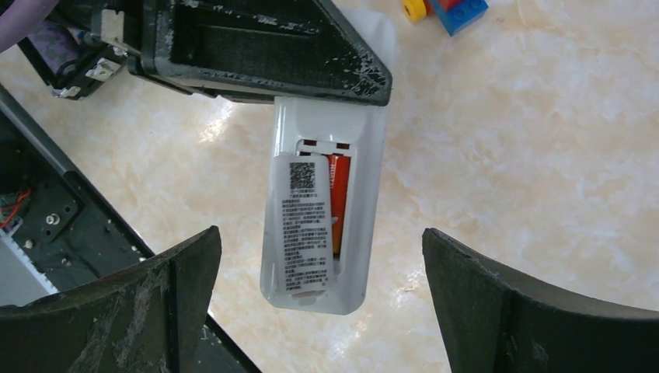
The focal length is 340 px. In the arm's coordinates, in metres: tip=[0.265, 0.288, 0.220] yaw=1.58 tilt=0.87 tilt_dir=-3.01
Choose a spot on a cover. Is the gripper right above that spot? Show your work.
Cover: pixel (301, 225)
Where the gripper would land: (320, 235)
Gap right in the image ≈ -0.006 m
Gap up in the image ≈ 0.006 m
Image right, in the arm's axes = (cos(yaw), sin(yaw)) = (cos(1.58), sin(1.58)) = (-0.009, 1.000)
Image up, in the arm's axes = (-sin(yaw), cos(yaw)) = (-1.000, -0.009)
Move = gap right × image right + gap up × image up = -0.006 × (-0.009, 1.000) + 0.006 × (-1.000, -0.009) = (-0.006, -0.006) m
Target = tip + move = (0.265, 0.288) + (-0.006, -0.006) = (0.259, 0.282) m
Length of the move = √((-0.006)² + (-0.006)²) = 0.008 m
Lined up (within 0.02 m)? 0.008 < 0.02, so yes
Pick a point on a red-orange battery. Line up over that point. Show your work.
Red-orange battery: pixel (336, 203)
Where the gripper would land: (320, 235)
Gap right in the image ≈ 0.008 m
Gap up in the image ≈ 0.015 m
Image right, in the arm's axes = (cos(yaw), sin(yaw)) = (cos(1.58), sin(1.58)) = (-0.009, 1.000)
Image up, in the arm's axes = (-sin(yaw), cos(yaw)) = (-1.000, -0.009)
Move = gap right × image right + gap up × image up = 0.008 × (-0.009, 1.000) + 0.015 × (-1.000, -0.009) = (-0.015, 0.008) m
Target = tip + move = (0.265, 0.288) + (-0.015, 0.008) = (0.250, 0.296) m
Length of the move = √((-0.015)² + 0.008²) = 0.017 m
Already lined up (within 0.02 m)? 0.017 < 0.02, so yes
